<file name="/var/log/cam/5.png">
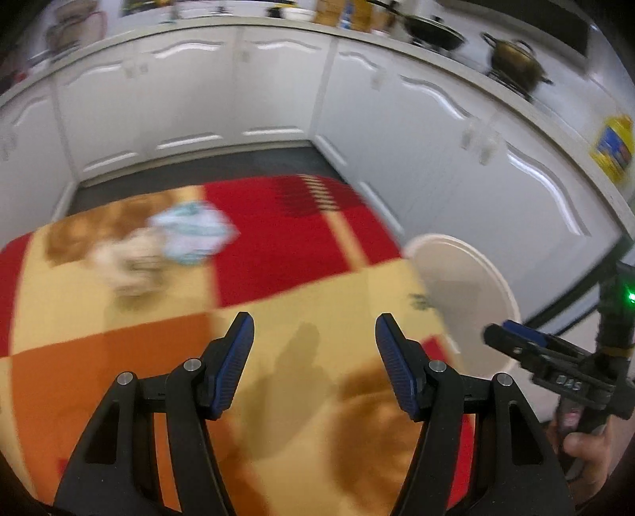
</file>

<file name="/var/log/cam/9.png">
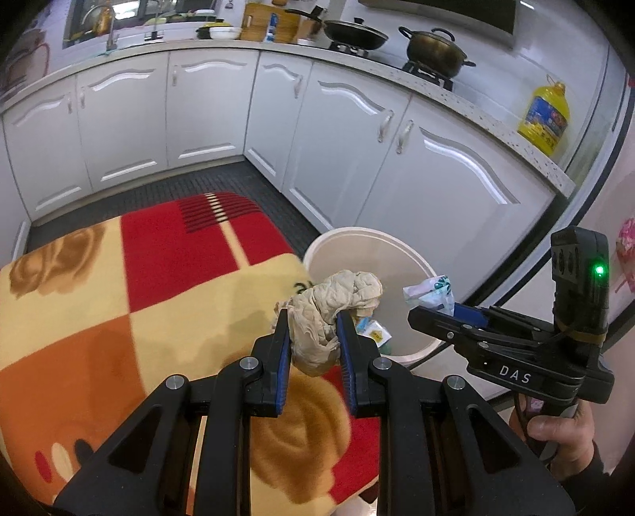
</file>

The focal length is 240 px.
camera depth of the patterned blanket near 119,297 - 0.18 m
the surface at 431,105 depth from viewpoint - 0.48 m
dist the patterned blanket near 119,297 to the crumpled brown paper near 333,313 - 0.21 m
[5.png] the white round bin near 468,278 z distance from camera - 0.42 m
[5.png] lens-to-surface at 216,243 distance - 0.19 m
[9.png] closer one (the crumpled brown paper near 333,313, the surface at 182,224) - The crumpled brown paper near 333,313
